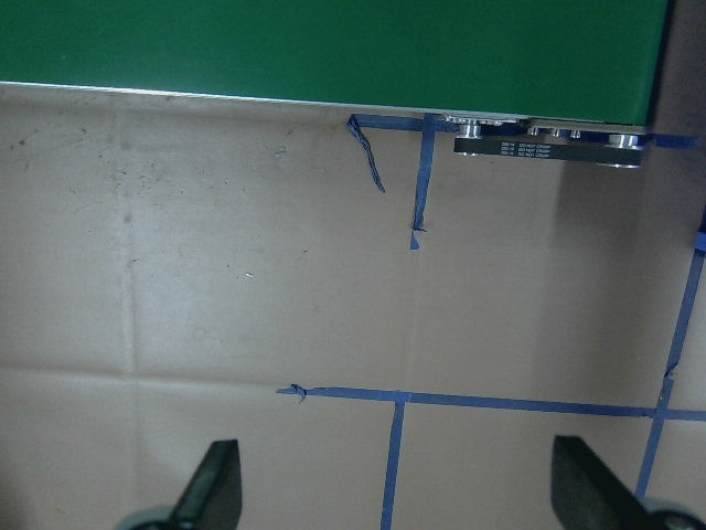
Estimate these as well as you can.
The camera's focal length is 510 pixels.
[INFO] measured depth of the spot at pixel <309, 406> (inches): 18.6
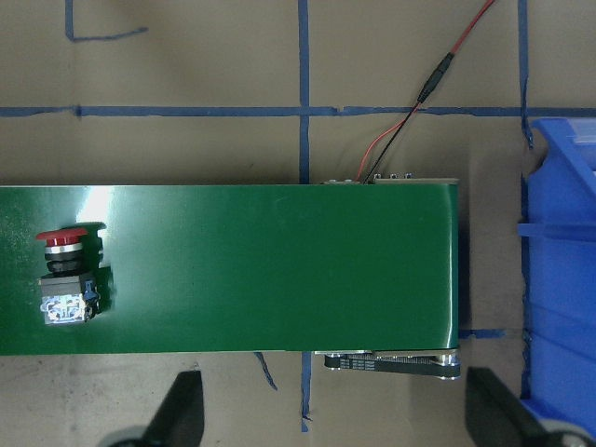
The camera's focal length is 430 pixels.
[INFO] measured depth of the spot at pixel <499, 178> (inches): 18.2
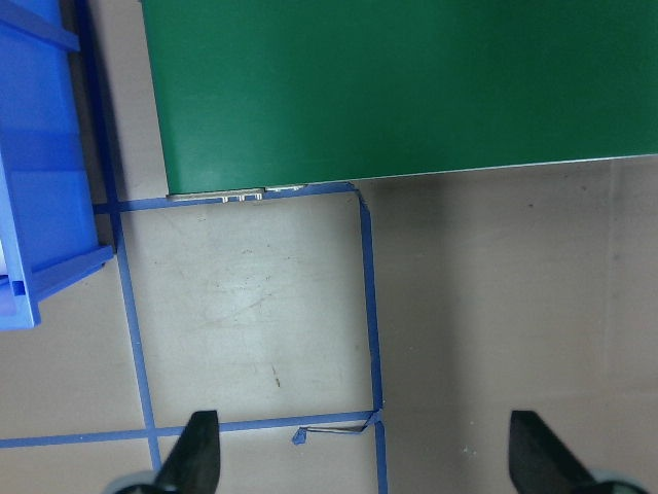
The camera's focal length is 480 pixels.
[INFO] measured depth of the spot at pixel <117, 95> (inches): 17.2
